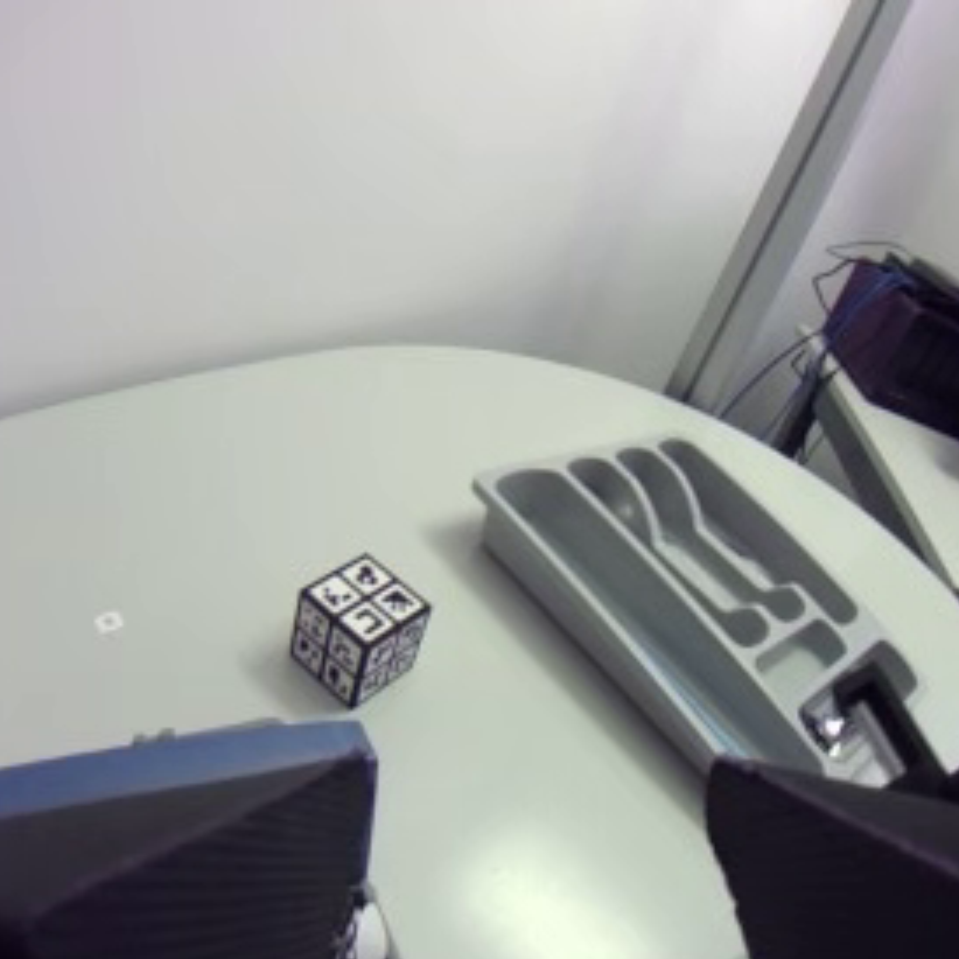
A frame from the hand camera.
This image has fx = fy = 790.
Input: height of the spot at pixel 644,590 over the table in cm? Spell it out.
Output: three centimetres
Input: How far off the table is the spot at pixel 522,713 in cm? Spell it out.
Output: zero centimetres
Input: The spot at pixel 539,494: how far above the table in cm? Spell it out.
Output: four centimetres
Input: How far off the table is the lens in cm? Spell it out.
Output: forty centimetres
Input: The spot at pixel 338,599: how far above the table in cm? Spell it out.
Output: six centimetres
